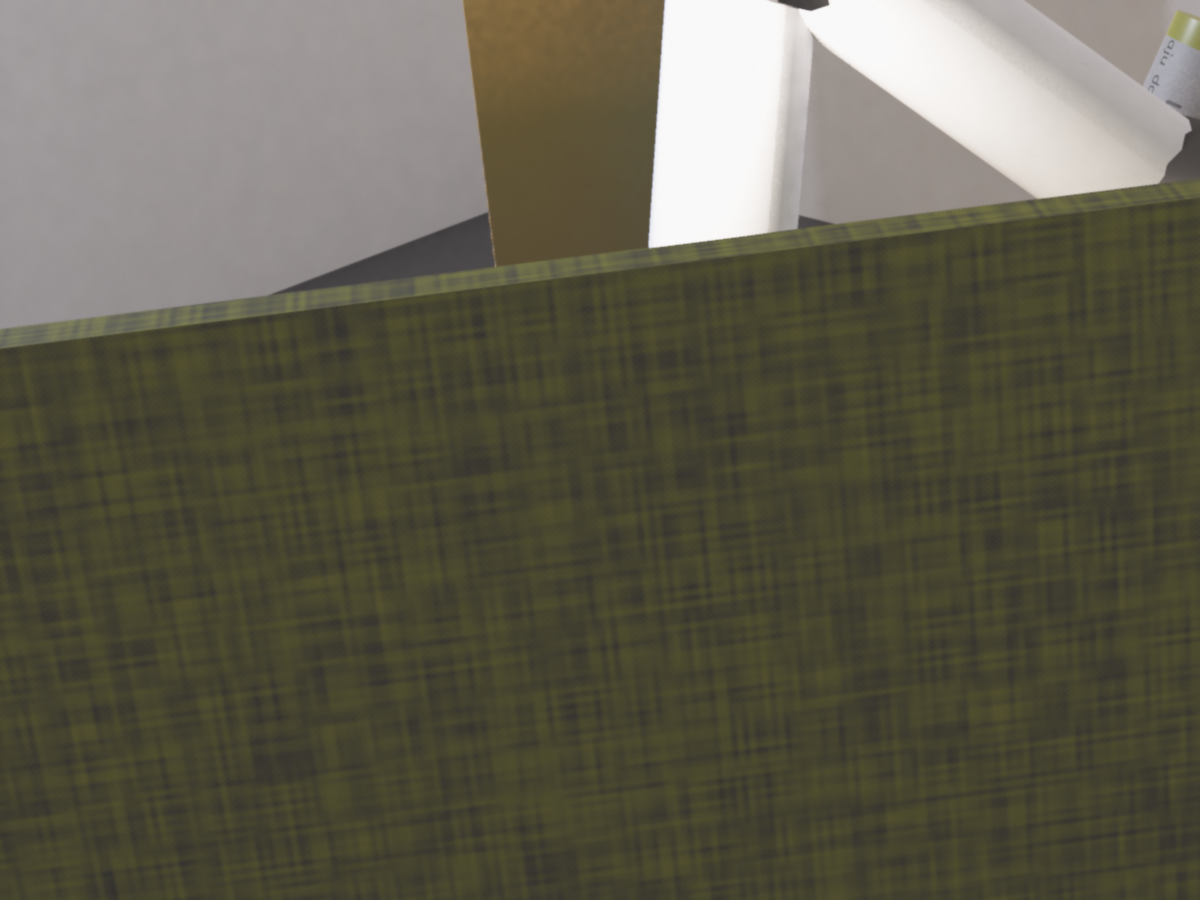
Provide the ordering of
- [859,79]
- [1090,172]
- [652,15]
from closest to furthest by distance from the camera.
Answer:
[1090,172] → [652,15] → [859,79]

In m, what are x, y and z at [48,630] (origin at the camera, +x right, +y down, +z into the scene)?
(-0.202, 0.066, 0.970)

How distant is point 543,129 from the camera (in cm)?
287.5

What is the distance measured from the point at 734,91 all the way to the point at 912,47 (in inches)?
3.54

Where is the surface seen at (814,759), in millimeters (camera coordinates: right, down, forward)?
(83, 119, 1021)

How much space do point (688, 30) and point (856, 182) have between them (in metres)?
3.303

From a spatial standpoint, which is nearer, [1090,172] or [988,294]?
[988,294]

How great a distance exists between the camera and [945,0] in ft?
4.256

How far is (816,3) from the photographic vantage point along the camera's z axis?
1.294 meters

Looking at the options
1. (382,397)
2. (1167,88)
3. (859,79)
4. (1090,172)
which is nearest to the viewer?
(382,397)

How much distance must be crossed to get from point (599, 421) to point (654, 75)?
6.386ft

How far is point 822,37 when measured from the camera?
1320 millimetres

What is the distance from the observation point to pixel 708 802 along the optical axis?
3.361ft

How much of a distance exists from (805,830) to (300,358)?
0.277 m

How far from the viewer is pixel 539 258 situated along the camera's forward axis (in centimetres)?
293.4

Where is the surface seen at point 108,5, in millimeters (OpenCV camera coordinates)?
(-792, -716, 4263)

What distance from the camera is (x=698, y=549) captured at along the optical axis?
0.981 metres

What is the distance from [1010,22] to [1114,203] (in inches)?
14.97

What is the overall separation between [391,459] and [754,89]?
16.82 inches

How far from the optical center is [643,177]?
290.7cm

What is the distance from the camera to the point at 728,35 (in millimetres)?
1303

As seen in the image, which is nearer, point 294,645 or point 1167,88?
point 294,645
